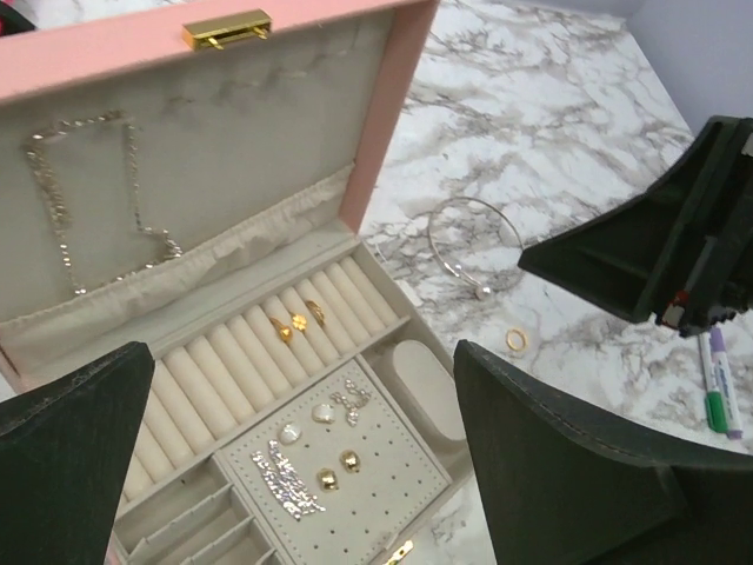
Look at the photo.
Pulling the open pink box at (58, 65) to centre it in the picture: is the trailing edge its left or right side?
Left
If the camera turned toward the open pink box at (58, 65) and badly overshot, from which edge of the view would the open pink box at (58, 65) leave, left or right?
Right
